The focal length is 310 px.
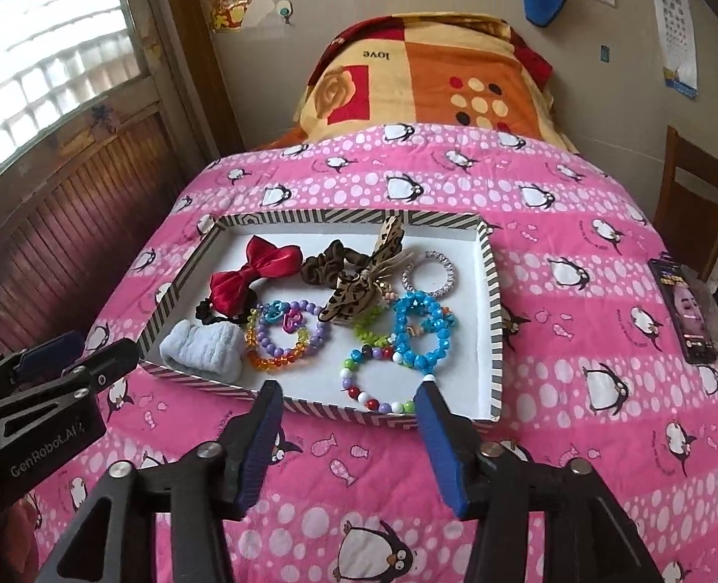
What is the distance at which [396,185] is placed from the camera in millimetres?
425

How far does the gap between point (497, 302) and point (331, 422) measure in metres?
0.164

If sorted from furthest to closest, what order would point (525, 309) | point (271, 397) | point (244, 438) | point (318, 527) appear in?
point (525, 309) → point (318, 527) → point (271, 397) → point (244, 438)

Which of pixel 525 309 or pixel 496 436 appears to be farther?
pixel 525 309

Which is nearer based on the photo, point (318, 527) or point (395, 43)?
point (318, 527)

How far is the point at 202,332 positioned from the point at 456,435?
0.241m

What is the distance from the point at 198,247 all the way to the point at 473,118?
50.1cm

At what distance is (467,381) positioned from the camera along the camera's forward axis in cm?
23.5

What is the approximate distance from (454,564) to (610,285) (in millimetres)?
326

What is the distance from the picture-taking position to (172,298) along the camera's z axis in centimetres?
30.7

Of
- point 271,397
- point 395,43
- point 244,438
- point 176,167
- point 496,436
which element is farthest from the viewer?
point 176,167

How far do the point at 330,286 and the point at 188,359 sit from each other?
147 mm

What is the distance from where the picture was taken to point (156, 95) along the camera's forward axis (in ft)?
1.668

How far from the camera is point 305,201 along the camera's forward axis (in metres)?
0.439

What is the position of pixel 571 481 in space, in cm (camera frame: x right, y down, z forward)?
(5.8, 5.0, 5.9)

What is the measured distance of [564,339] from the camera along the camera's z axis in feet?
0.813

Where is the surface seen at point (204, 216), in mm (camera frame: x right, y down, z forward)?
(-241, -121, 443)

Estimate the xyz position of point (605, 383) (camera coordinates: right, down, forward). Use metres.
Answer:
(0.224, 0.078, 0.211)

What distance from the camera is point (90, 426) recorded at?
0.076 m

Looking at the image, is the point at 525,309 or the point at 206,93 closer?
the point at 525,309

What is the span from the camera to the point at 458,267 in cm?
32.1

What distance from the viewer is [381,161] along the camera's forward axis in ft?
1.504

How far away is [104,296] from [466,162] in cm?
68.7
